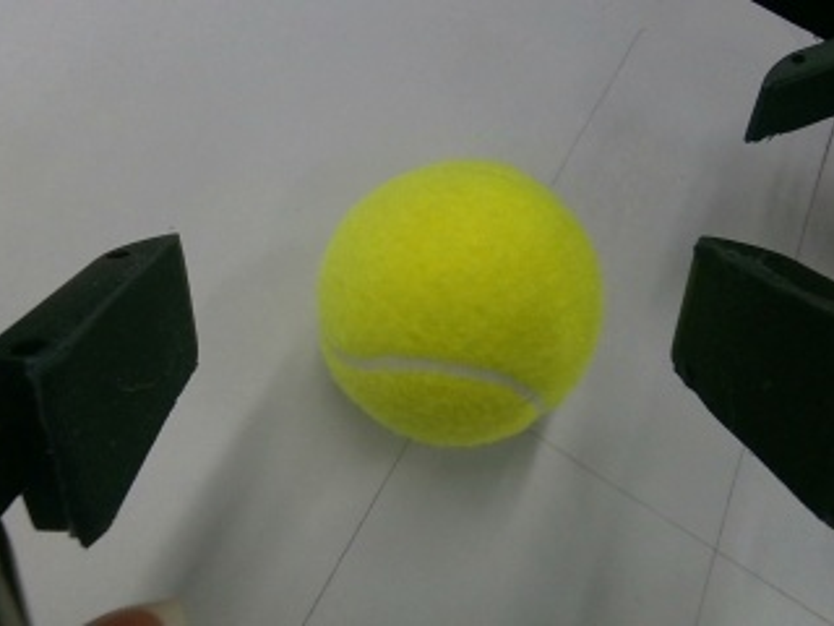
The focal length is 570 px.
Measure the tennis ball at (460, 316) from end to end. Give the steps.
True size ≈ 6.0 cm
Endpoints: (460, 163), (460, 444)
Size in pixels = 444 − 163 = 281 px
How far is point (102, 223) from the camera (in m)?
0.160
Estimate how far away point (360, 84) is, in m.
0.201
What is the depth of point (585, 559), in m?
0.154
